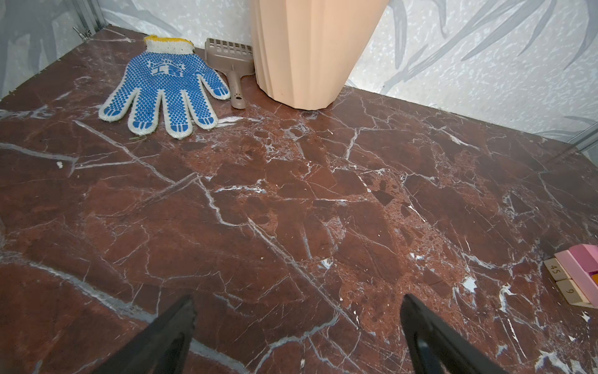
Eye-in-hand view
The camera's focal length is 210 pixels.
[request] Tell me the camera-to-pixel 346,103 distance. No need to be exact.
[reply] 0.41 m
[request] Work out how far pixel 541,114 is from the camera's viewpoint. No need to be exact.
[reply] 0.54 m
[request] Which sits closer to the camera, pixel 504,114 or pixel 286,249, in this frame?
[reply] pixel 286,249
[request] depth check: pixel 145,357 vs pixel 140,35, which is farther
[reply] pixel 140,35
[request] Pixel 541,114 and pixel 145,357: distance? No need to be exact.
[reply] 0.86 m
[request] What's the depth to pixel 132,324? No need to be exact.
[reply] 0.15 m
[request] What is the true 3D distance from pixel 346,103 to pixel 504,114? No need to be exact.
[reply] 0.46 m
